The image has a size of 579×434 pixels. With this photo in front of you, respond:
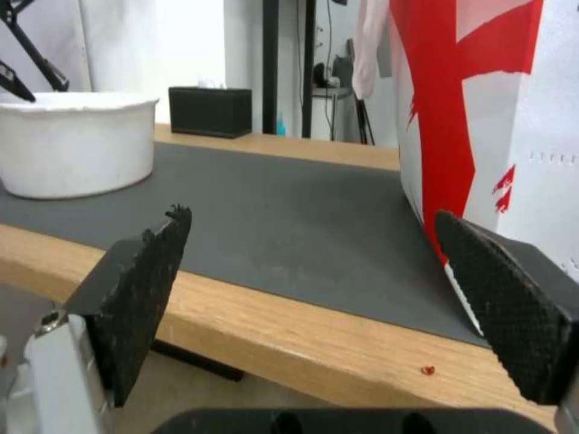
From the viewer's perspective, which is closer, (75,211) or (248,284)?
(248,284)

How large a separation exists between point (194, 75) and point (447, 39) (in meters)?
0.861

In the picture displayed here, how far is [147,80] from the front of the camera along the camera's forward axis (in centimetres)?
98.9

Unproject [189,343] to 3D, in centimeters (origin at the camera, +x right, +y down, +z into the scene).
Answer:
(-8.5, 8.1, 24.4)

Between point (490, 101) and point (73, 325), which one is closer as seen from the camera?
point (73, 325)

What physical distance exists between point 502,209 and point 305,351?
0.506 feet

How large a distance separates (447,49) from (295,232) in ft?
0.661

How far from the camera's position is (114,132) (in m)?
0.388

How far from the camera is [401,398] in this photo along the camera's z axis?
0.194 meters

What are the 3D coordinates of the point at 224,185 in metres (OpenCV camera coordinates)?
(-0.108, -0.033, 0.472)

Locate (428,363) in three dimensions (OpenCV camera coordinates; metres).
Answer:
(0.097, 0.080, 0.208)

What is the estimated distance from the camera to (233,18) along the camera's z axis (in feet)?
3.018

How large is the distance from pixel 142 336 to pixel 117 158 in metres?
0.382

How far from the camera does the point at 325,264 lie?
29.5 cm

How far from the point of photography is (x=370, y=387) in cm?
20.2

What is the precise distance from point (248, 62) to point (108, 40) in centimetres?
47.8

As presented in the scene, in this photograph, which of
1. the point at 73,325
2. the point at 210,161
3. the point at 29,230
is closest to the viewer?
the point at 73,325

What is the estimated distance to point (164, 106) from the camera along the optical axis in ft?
3.252

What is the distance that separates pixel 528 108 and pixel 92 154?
0.450 m

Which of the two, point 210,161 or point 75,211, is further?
point 210,161

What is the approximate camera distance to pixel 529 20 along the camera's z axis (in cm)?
17.5

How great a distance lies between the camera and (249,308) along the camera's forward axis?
245mm

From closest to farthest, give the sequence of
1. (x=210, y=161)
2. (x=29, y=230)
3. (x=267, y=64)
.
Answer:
(x=29, y=230), (x=210, y=161), (x=267, y=64)
